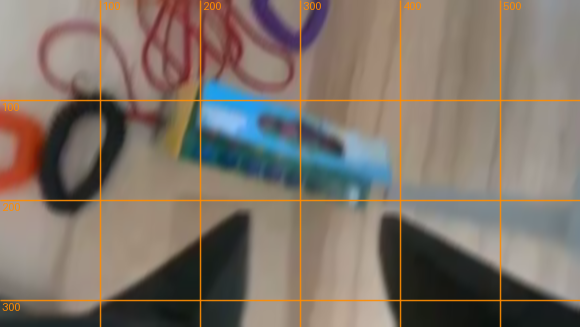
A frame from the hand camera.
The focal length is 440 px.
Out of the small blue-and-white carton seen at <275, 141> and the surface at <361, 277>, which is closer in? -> I'd say the small blue-and-white carton seen at <275, 141>.
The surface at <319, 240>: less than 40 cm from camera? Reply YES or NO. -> YES.
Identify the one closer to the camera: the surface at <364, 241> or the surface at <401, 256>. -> Pretty sure it's the surface at <401, 256>.
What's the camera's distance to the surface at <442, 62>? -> I'd estimate 28.8 cm.
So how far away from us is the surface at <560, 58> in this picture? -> About 32.7 cm.
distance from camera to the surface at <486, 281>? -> 6.9 cm from the camera.
